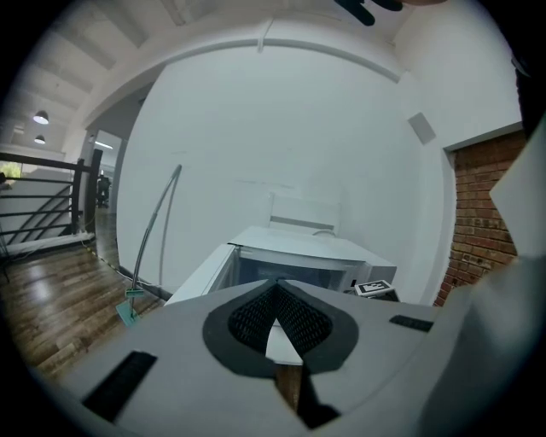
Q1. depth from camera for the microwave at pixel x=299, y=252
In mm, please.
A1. Roughly 303 mm.

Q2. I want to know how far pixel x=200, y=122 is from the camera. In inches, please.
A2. Around 24.0 in.

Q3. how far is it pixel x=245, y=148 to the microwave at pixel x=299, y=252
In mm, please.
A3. Straight line: 583 mm.

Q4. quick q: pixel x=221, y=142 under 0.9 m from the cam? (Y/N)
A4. Y.

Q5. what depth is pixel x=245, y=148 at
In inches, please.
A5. The depth is 24.2 in.

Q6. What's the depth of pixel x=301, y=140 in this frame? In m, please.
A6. Roughly 0.606 m.

